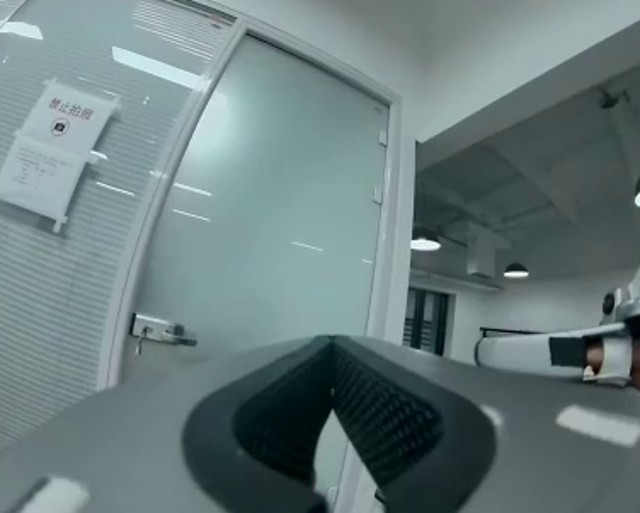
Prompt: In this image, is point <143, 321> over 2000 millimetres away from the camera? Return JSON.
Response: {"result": false}

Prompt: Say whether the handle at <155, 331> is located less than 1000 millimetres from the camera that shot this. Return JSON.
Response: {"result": true}

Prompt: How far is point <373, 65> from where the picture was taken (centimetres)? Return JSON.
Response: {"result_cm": 110.1}

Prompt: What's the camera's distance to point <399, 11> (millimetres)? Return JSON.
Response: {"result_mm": 1289}

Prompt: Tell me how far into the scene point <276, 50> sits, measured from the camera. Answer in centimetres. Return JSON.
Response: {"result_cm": 92.6}

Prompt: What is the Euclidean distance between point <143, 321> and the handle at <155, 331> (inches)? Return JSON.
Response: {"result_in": 1.8}

